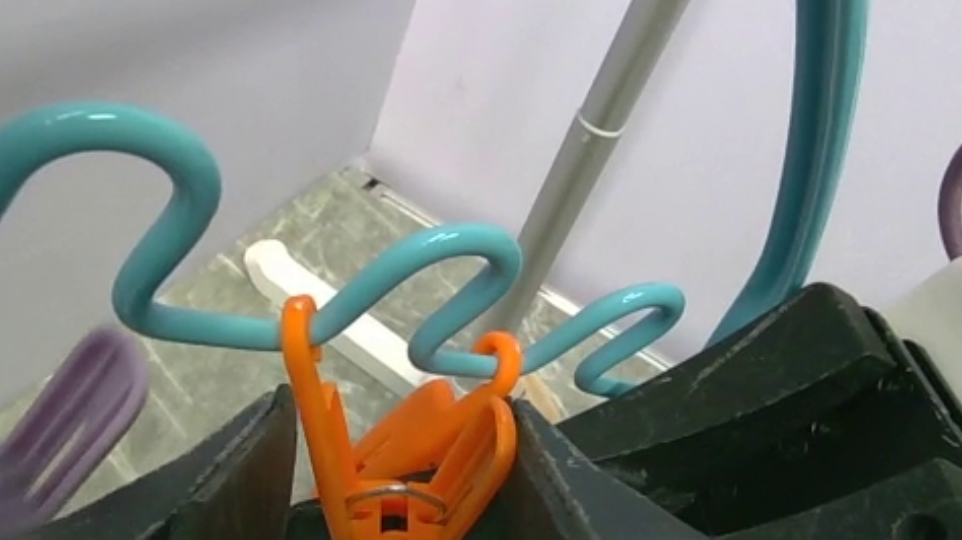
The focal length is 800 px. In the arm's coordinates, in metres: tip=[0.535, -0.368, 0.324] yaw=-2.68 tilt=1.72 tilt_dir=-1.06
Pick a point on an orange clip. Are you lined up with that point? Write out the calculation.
Orange clip: pixel (392, 524)
Spot straight below the gripper: (394, 416)
Error right in the image ≈ 0.004 m
Error up in the image ≈ -0.017 m
Image right, in the arm's axes = (cos(yaw), sin(yaw)) = (cos(-2.68), sin(-2.68)) = (-0.895, -0.445)
Image up, in the arm's axes = (-sin(yaw), cos(yaw)) = (0.445, -0.895)
Move = error right × image right + error up × image up = 0.004 × (-0.895, -0.445) + (-0.017) × (0.445, -0.895) = (-0.011, 0.013) m
Goal = tip + move = (0.535, -0.368) + (-0.011, 0.013) = (0.524, -0.355) m
Distance to move = √((-0.011)² + 0.013²) = 0.017 m
Lined up (within 0.02 m)? 0.017 < 0.02, so yes
